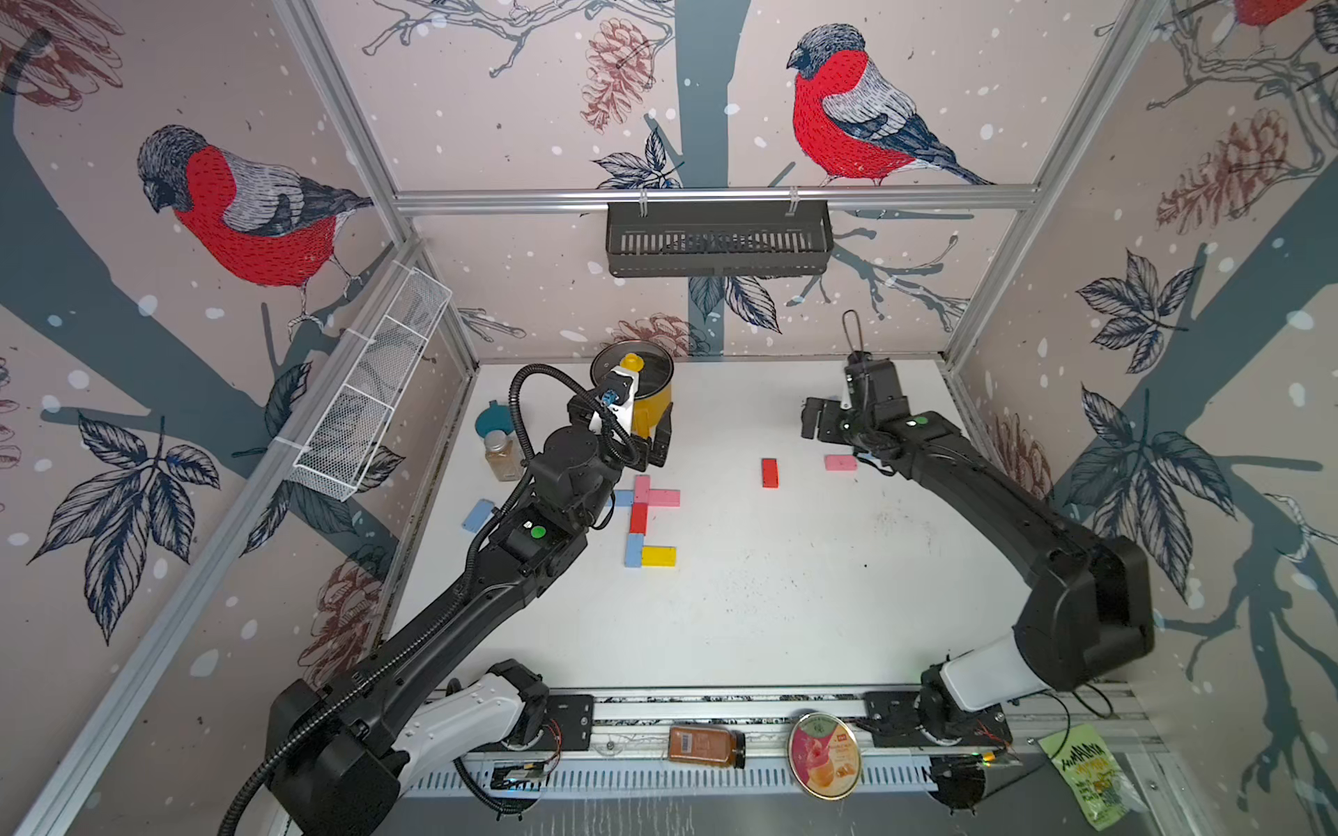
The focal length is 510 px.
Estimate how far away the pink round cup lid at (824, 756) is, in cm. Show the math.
Real span ~ 10.2 cm
Edges: (787, 756), (862, 756)
Apparent span = 862 - 787 = 75 px
Depth = focal length * real span / apparent span = 510 * 10.2 / 75 = 69.4 cm
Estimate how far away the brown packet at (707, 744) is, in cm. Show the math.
Real span ~ 10.7 cm
Edges: (668, 740), (746, 748)
Apparent span = sqrt((746 - 668)**2 + (748 - 740)**2) = 78 px
Depth = focal length * real span / apparent span = 510 * 10.7 / 78 = 70.0 cm
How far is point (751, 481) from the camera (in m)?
1.02
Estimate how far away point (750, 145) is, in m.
0.91
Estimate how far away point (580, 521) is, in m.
0.58
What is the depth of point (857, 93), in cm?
84.4
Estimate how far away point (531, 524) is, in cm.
54.7
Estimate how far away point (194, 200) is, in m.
0.59
